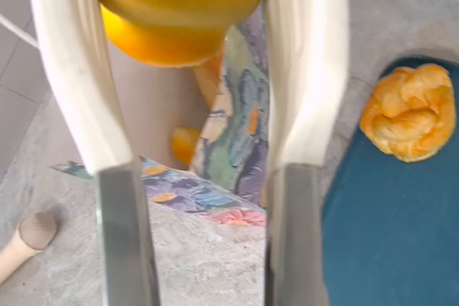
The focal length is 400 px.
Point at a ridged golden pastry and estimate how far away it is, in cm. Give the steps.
Pixel: (408, 121)
Endpoints: (391, 154), (436, 65)
Size in pixels = √((436 - 391)² + (154 - 65)²) = 100 px
Actual size ≈ 9.1 cm
Distance from the camera = focal length × actual size / size in pixels = 400 × 9.1 / 100 = 36.4 cm
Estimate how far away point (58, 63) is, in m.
0.068
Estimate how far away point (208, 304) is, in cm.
46.6
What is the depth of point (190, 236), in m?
0.499
